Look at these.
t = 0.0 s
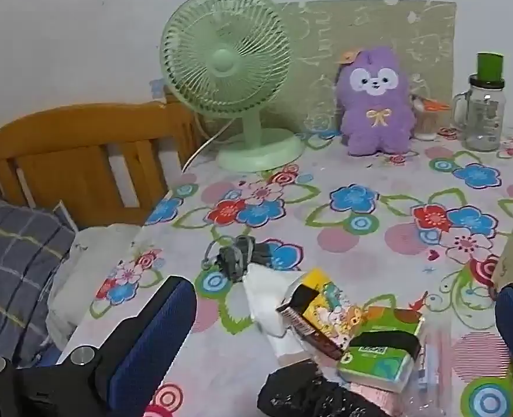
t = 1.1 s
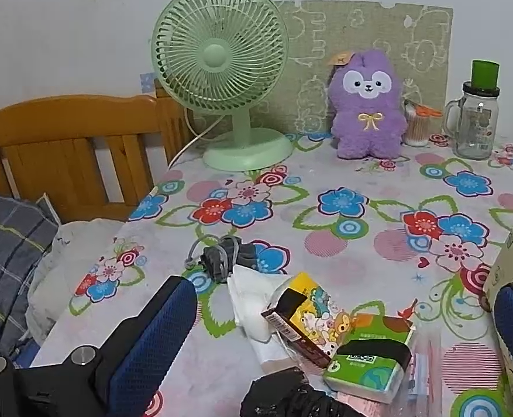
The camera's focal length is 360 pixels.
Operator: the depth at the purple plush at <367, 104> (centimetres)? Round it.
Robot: The distance between the camera and the purple plush at <367, 104> comes out to 60 cm.
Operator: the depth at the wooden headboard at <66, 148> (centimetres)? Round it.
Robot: The picture puts the wooden headboard at <66, 148> at a depth of 87 cm.
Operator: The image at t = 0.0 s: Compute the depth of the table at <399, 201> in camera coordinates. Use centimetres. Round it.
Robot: The table at <399, 201> is at a depth of 49 cm.
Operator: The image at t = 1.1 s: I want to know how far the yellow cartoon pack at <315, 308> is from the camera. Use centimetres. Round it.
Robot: The yellow cartoon pack at <315, 308> sits 29 cm from the camera.
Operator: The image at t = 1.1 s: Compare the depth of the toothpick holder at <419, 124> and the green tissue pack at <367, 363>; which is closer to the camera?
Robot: The nearer to the camera, of the toothpick holder at <419, 124> and the green tissue pack at <367, 363>, is the green tissue pack.
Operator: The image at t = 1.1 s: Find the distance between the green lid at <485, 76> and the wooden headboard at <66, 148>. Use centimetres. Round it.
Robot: The wooden headboard at <66, 148> lies at a distance from the green lid at <485, 76> of about 99 cm.
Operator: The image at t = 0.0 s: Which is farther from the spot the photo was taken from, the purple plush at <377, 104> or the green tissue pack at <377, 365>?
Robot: Comparing the purple plush at <377, 104> with the green tissue pack at <377, 365>, the object at greater depth is the purple plush.
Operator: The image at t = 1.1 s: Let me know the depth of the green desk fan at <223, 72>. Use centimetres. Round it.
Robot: Seen from the camera, the green desk fan at <223, 72> lies at a depth of 51 cm.
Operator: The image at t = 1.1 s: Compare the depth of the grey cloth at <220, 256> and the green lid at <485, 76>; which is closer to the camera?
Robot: Comparing the grey cloth at <220, 256> with the green lid at <485, 76>, the nearer to the camera is the grey cloth.
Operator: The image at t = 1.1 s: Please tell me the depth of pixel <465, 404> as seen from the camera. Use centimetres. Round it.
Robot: The camera depth at pixel <465, 404> is 23 cm.
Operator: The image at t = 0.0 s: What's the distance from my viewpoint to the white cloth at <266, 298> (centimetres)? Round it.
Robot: From where the picture was taken, the white cloth at <266, 298> is about 32 cm away.
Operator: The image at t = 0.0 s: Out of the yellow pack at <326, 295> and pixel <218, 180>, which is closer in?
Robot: Of the yellow pack at <326, 295> and pixel <218, 180>, the one in front from the camera's view is the yellow pack at <326, 295>.
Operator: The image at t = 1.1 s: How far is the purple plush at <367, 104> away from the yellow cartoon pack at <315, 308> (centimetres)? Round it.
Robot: Measured point to point, the purple plush at <367, 104> and the yellow cartoon pack at <315, 308> are 44 cm apart.
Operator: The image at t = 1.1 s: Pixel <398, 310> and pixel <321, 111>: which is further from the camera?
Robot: Comparing how far pixel <398, 310> and pixel <321, 111> are from the camera, the farther is pixel <321, 111>.
